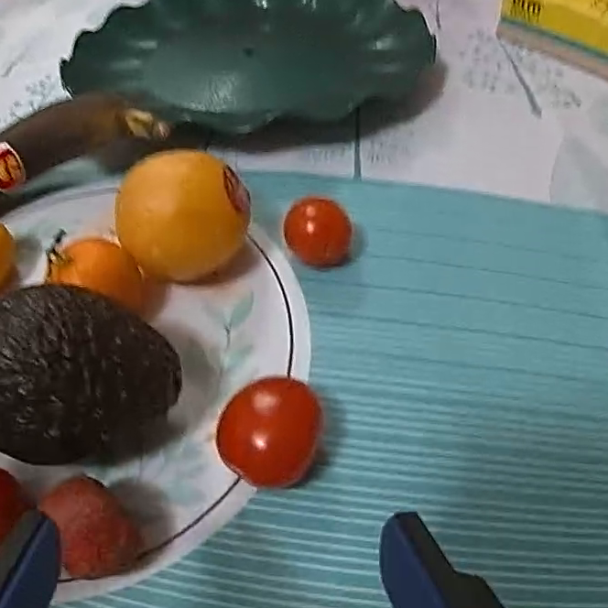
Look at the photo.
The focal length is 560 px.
### The bigger yellow-orange fruit at pixel (179, 206) — how wide is it in reality?
0.053 m

### For my depth test, please say which of the bigger yellow-orange fruit at pixel (179, 206) and the dark avocado at pixel (62, 372) is the farther object.
The bigger yellow-orange fruit

### Tell me if the cherry tomato at pixel (271, 426) would slide into a 0.07 m opening without touching the sides.
Yes

### quick check: the dark green scalloped plate at pixel (225, 53) or the cherry tomato at pixel (271, 426) closer to cam?
The cherry tomato

### Between the cherry tomato at pixel (271, 426) and the dark avocado at pixel (62, 372), how far is it?
0.063 m

